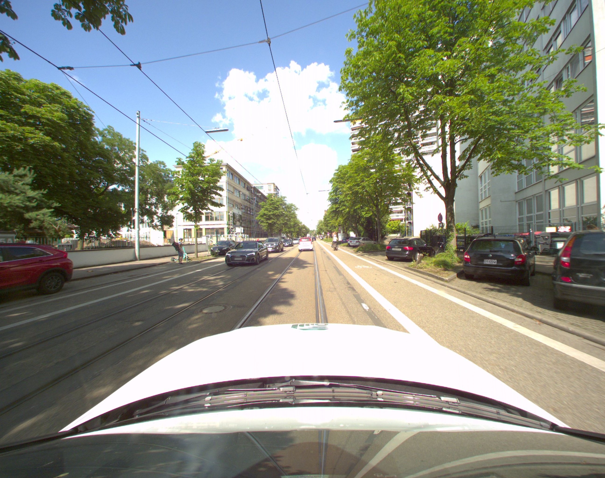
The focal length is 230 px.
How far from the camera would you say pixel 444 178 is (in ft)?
40.0

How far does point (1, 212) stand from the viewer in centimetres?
1291

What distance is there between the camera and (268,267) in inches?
463

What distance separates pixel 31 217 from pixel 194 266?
9.83m

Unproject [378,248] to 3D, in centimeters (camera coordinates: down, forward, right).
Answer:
(116, 2383, 754)

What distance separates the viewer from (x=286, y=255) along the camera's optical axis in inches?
761

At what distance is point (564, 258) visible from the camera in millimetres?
4179

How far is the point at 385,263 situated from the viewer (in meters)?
12.6

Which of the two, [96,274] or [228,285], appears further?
[96,274]

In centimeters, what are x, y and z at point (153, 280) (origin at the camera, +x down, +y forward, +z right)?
(170, 903, -612)

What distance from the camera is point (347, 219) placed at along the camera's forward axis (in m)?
42.7

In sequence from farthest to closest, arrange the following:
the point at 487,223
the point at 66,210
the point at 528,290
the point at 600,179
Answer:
the point at 487,223 > the point at 66,210 > the point at 600,179 > the point at 528,290

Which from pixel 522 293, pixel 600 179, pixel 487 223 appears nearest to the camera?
pixel 522 293

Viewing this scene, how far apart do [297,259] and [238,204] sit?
191 ft

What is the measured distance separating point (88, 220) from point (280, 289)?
2467 cm

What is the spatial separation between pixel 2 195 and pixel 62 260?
35.3 feet

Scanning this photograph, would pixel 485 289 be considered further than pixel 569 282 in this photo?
Yes

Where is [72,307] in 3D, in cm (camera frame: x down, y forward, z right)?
(167, 549, -570)

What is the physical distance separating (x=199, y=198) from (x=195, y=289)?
12824 millimetres

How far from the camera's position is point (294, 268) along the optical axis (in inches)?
447

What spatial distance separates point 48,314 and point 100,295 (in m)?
1.82

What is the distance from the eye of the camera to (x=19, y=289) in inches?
256

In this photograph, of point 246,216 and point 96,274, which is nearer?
point 96,274
